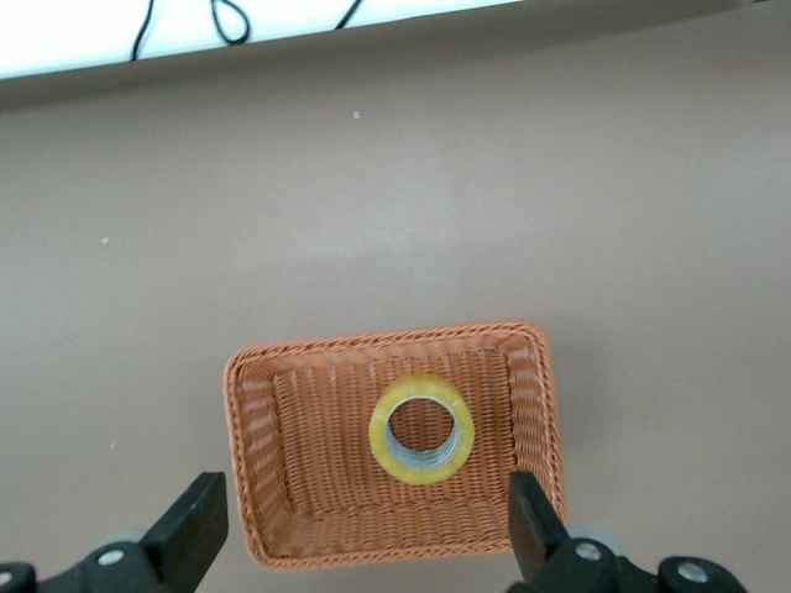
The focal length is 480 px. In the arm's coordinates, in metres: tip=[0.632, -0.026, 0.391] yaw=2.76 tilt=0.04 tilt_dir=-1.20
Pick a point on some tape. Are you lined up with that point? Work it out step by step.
Tape: pixel (422, 429)
Spot straight below the gripper: (398, 342)
Error right in the image ≈ 0.024 m
Error up in the image ≈ -0.111 m
Image right, in the arm's axes = (cos(yaw), sin(yaw)) = (cos(2.76), sin(2.76)) = (-0.928, 0.372)
Image up, in the arm's axes = (-sin(yaw), cos(yaw)) = (-0.372, -0.928)
Move = error right × image right + error up × image up = 0.024 × (-0.928, 0.372) + (-0.111) × (-0.372, -0.928) = (0.019, 0.112) m
Goal = tip + move = (0.632, -0.026) + (0.019, 0.112) = (0.651, 0.086) m
Distance to move = √(0.019² + 0.112²) = 0.114 m
Lined up (within 0.02 m)? 0.114 ≥ 0.02, so no
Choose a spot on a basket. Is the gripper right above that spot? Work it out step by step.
Basket: pixel (253, 434)
Spot straight below the gripper: (398, 342)
Error right in the image ≈ -0.161 m
Error up in the image ≈ -0.102 m
Image right, in the arm's axes = (cos(yaw), sin(yaw)) = (cos(2.76), sin(2.76)) = (-0.928, 0.372)
Image up, in the arm's axes = (-sin(yaw), cos(yaw)) = (-0.372, -0.928)
Move = error right × image right + error up × image up = -0.161 × (-0.928, 0.372) + (-0.102) × (-0.372, -0.928) = (0.187, 0.035) m
Goal = tip + move = (0.632, -0.026) + (0.187, 0.035) = (0.819, 0.009) m
Distance to move = √(0.187² + 0.035²) = 0.190 m
Lined up (within 0.02 m)? 0.190 ≥ 0.02, so no
